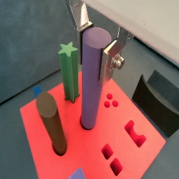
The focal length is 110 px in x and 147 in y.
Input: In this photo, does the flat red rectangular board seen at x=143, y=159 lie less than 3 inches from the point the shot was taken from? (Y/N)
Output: N
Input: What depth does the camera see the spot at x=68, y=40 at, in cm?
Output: That's 39.5 centimetres.
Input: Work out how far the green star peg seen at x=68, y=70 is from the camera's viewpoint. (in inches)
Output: About 8.3 inches.
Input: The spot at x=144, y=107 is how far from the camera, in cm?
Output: Close to 31.1 centimetres.
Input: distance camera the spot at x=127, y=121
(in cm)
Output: The camera is 24.3 centimetres from the spot at x=127, y=121.
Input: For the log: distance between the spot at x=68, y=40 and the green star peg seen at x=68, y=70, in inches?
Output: Roughly 8.5 inches in a straight line.
